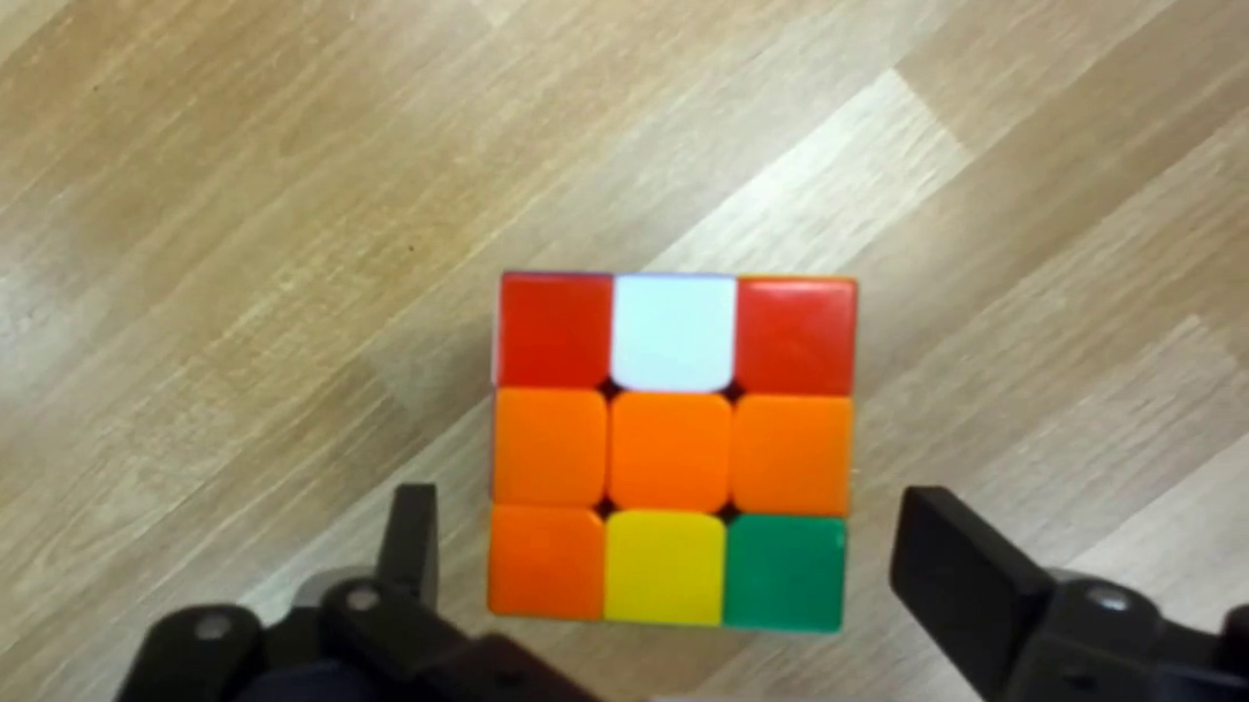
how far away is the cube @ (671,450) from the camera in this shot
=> Approx. 138 millimeters
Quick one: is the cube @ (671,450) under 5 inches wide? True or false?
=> True
